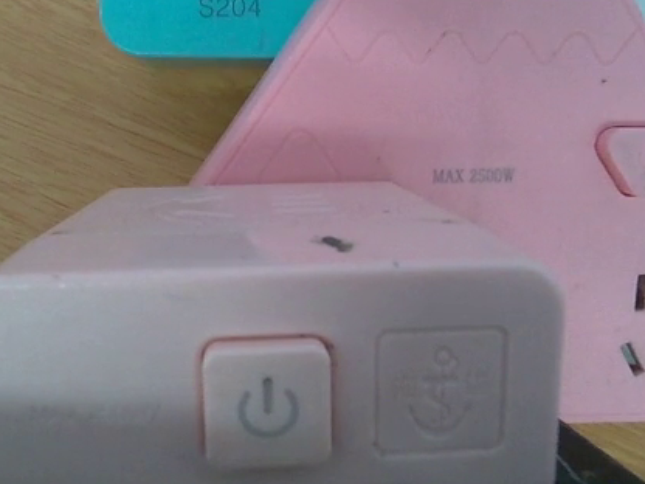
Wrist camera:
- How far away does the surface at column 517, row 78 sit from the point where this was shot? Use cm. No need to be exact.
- 12 cm
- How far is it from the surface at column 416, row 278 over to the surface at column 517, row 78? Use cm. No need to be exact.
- 7 cm
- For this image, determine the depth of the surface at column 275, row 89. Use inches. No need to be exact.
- 5 in
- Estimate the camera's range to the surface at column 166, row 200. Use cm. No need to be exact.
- 10 cm
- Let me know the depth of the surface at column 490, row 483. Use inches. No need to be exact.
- 3 in
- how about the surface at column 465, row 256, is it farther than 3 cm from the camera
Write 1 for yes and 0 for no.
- 1
